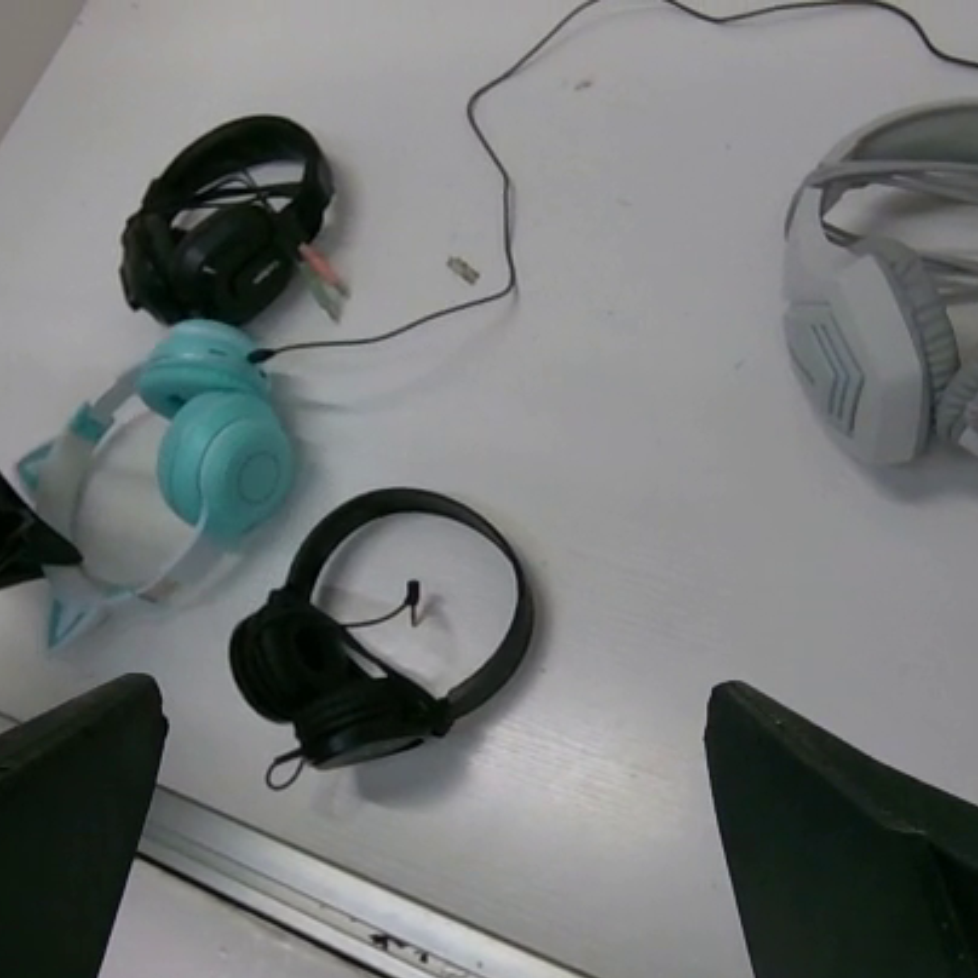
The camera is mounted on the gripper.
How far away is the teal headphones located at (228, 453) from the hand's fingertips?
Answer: 0.447 m
